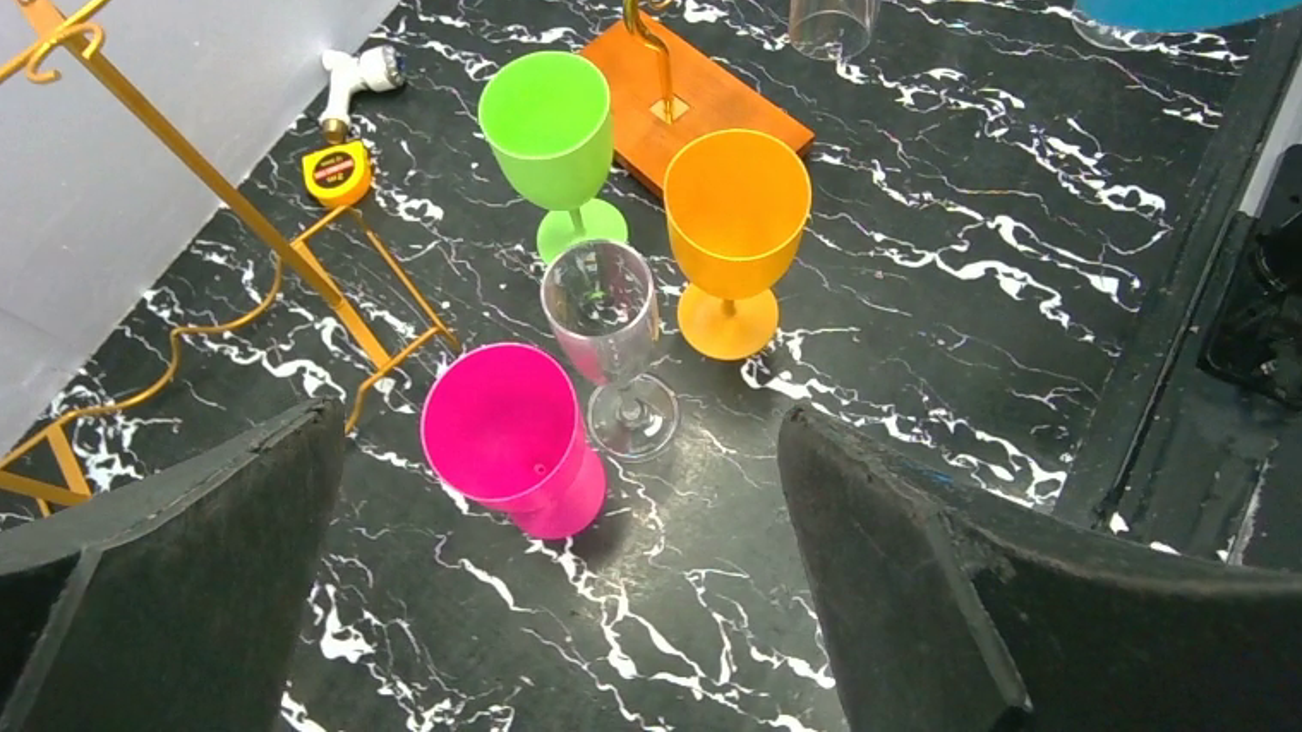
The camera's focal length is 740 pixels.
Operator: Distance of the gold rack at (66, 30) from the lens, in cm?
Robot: About 29.7 cm from the camera.
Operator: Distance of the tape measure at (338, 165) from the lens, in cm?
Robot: About 65.9 cm from the camera.
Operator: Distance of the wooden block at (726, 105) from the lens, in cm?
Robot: About 61.7 cm from the camera.
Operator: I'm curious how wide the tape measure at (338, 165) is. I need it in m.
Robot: Maybe 0.060 m.
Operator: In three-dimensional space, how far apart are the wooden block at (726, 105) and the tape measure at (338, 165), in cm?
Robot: ~34.1 cm
